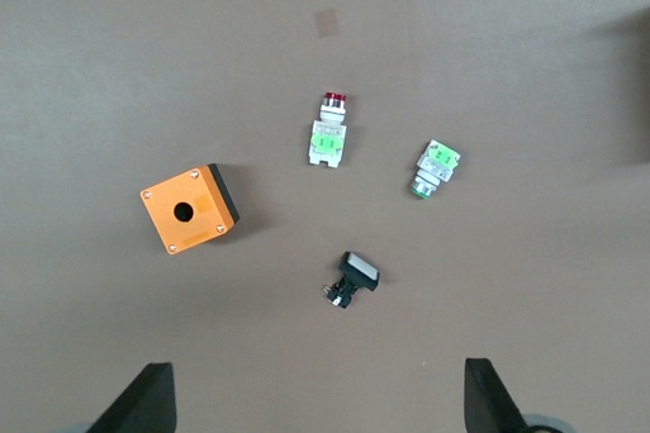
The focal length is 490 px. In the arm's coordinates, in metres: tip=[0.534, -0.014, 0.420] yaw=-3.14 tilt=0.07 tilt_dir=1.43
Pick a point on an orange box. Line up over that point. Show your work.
Orange box: pixel (190, 207)
Going straight down, the gripper lands at: (348, 182)
Gap right in the image ≈ -0.172 m
Gap up in the image ≈ -0.016 m
Image right, in the arm's axes = (cos(yaw), sin(yaw)) = (cos(-3.14), sin(-3.14)) = (-1.000, -0.002)
Image up, in the arm's axes = (-sin(yaw), cos(yaw)) = (0.002, -1.000)
Move = gap right · image right + gap up · image up = -0.172 · (-1.000, -0.002) + (-0.016) · (0.002, -1.000) = (0.172, 0.016) m
Target = tip + move = (0.534, -0.014) + (0.172, 0.016) = (0.706, 0.002) m
Length of the move = √(0.172² + 0.016²) = 0.173 m
Lined up before the move (within 0.02 m)? 0.173 ≥ 0.02, so no
